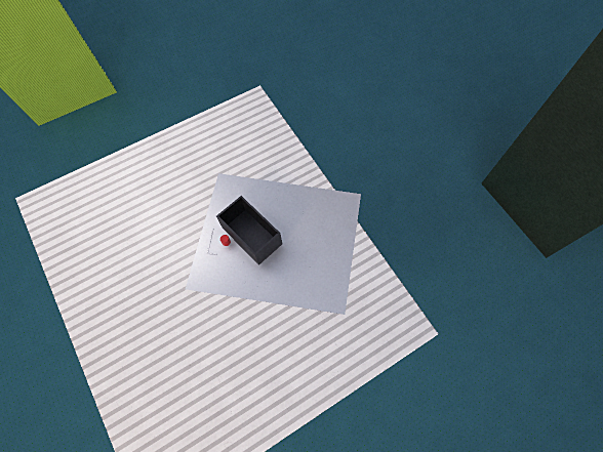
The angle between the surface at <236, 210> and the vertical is 2°.
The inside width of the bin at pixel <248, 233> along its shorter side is 0.08 m.
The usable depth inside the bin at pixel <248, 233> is 0.07 m.
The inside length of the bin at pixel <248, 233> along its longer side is 0.14 m.
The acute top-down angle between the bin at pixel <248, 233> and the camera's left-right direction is 46°.
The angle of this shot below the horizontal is 66°.
